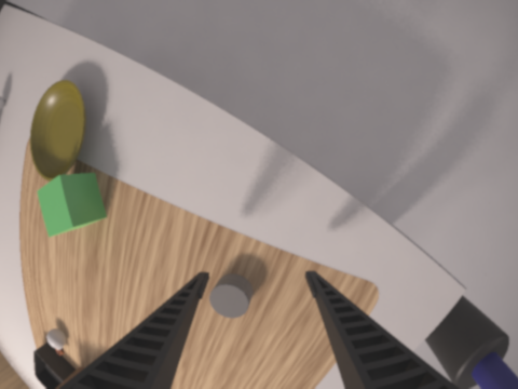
To point my fingers straight at the bowl at x=57, y=130, up or down in my image?
Up.
For the fingertips, which is closer: the spot at pixel x=136, y=129 or the cylinder at x=231, y=295?
The cylinder at x=231, y=295.
Horizontal and vertical move so the jaws point at the cube at x=70, y=202?
6.2 inches left and 1.8 inches up.
With depth held fixed, what translation aligns the gripper with the bulb at x=56, y=339?
11.4 inches left and 6.6 inches down.
